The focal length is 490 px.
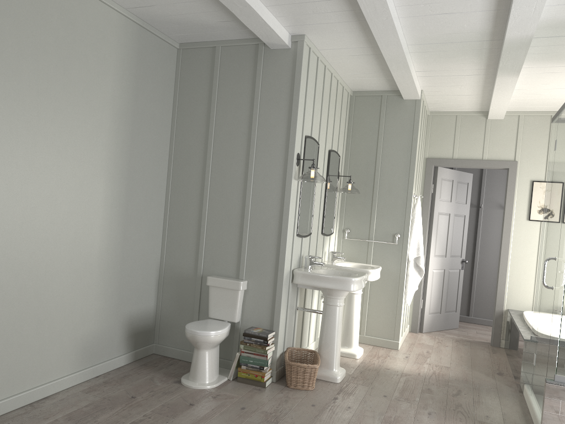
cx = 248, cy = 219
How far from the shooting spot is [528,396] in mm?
3891

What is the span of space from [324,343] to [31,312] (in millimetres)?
2306

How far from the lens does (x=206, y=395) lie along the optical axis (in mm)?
3537

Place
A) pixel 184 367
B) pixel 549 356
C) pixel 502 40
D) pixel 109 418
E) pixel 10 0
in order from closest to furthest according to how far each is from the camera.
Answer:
pixel 10 0 < pixel 109 418 < pixel 549 356 < pixel 502 40 < pixel 184 367

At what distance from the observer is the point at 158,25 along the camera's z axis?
3919 mm

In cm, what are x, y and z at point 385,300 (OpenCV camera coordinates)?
(149, 87, 530)

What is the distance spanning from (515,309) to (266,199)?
3.64 metres

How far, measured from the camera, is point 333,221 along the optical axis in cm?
518

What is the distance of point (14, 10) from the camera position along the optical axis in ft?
9.19

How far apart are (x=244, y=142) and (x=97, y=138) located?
1.19 m

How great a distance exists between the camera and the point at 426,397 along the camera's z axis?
12.7 feet

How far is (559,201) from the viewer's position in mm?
3471

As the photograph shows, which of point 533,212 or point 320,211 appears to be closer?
point 320,211

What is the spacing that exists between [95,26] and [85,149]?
33.9 inches

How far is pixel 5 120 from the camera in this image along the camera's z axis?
2811 millimetres

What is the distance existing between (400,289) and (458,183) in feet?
6.65

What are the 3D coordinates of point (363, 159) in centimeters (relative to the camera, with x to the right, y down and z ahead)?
(128, -67, 541)

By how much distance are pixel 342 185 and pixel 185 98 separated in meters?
2.10

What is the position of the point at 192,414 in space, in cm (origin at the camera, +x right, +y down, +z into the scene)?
(-36, 127, 319)

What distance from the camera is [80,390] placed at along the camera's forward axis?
3.42 m

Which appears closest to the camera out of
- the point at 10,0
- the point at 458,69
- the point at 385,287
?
the point at 10,0

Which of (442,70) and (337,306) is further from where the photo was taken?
(442,70)

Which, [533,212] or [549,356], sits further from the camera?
[533,212]
